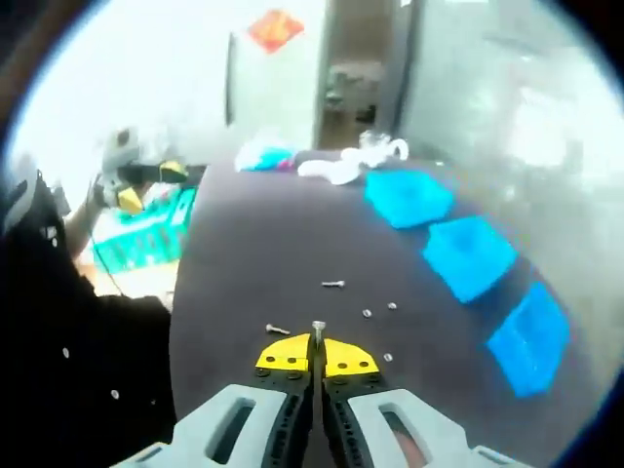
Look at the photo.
Question: Work out how much farther the surface at (305, 153) lies from the camera than the surface at (275, 364) does. (in centimetres) Roughly is fine.
Answer: approx. 52 centimetres

Question: Work out how much farther the surface at (238, 138) lies from the camera than the surface at (305, 72) does. (in centimetres) Roughly is fine.
Answer: approx. 25 centimetres

Question: Work out how much farther the surface at (153, 247) lies from the camera than the surface at (271, 335) does. (in centimetres) Roughly is fine.
Answer: approx. 81 centimetres

Question: How far is the surface at (343, 152) from where the picture was taken, in centimetres? Roughly is fine.
Answer: approx. 57 centimetres

Question: How far are the surface at (305, 72) and the surface at (153, 247) from each other, in centimetres? Roughly is fine.
Answer: approx. 163 centimetres

